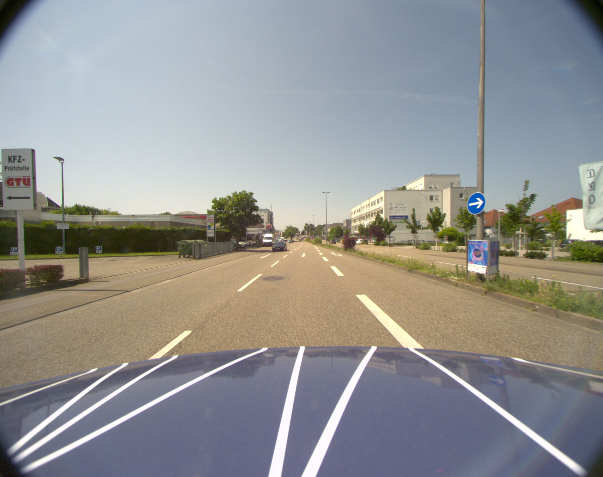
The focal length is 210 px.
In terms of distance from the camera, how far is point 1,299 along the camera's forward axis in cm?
555

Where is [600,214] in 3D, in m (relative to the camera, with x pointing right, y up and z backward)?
(17.23, 1.51, -12.28)

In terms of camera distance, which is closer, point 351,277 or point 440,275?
point 440,275

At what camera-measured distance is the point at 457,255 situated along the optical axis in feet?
65.5

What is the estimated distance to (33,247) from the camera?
61.4 ft

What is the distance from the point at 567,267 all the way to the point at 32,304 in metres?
22.3

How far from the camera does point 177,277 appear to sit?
9.95m

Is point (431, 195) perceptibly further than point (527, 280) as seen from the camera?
Yes

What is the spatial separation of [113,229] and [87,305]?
20.2 m

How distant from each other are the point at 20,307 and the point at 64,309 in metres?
1.10

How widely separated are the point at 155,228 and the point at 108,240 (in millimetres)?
3984

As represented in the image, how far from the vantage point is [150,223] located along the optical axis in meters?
26.1

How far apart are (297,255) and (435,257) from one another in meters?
13.1

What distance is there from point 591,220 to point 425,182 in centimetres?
4803

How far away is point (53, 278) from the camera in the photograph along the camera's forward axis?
689 cm

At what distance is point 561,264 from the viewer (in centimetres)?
1245

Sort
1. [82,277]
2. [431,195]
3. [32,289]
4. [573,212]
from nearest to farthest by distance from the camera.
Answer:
[32,289] → [82,277] → [573,212] → [431,195]

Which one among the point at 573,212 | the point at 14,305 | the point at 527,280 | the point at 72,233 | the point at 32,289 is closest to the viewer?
the point at 14,305

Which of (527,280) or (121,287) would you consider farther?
(527,280)

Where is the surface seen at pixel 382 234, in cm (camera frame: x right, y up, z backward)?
(1669, 140, -4424)

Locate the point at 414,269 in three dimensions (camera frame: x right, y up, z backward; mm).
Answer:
(4553, -1155, -8644)

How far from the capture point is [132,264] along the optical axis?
1467 cm

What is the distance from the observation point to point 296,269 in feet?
38.1
